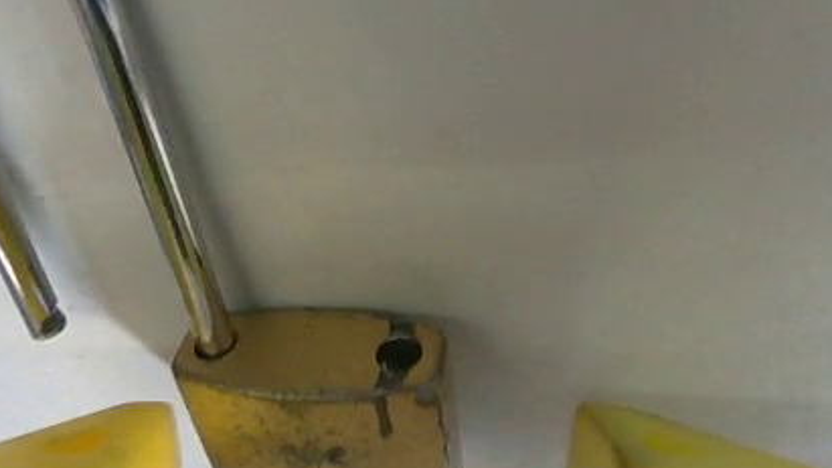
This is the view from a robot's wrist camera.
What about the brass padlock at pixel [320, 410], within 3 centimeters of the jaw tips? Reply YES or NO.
YES
